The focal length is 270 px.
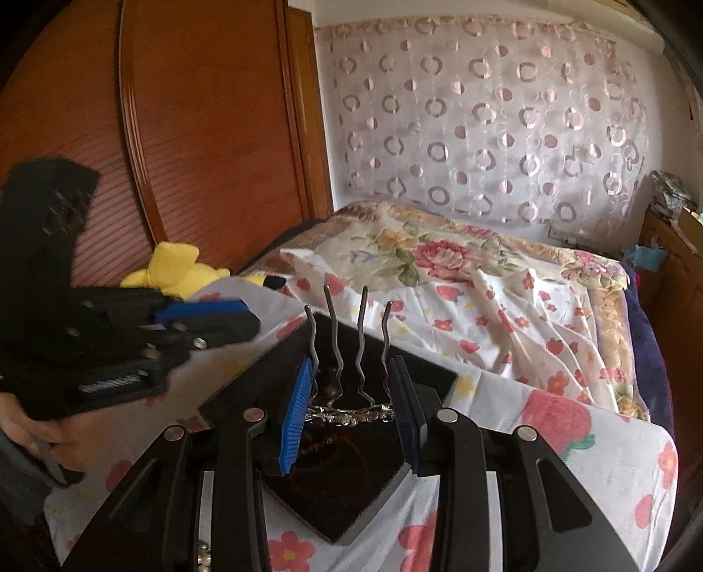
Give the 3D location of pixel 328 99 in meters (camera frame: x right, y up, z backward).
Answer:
(-0.168, 1.531, -1.700)

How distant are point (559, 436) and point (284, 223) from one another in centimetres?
118.6

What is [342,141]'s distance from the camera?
6.143 ft

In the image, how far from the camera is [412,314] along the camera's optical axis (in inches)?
27.29

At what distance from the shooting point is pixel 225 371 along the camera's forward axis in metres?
0.250

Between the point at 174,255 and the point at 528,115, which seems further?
the point at 528,115

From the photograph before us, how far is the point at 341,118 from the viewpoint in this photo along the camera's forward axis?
175.5cm

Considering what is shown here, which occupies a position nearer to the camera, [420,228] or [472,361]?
[472,361]

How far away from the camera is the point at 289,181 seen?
1.097 metres

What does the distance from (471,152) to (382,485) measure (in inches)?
73.27

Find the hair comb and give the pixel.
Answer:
[362,416]

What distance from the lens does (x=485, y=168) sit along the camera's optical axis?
146.7 cm

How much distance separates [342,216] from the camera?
1.213 meters

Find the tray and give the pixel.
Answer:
(347, 497)

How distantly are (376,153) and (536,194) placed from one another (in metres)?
1.177

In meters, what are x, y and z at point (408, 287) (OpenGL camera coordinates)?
(0.169, 0.025, -0.782)

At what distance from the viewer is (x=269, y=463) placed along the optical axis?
0.204 ft

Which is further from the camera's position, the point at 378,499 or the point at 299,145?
the point at 299,145

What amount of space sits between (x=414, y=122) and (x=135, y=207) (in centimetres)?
169.9
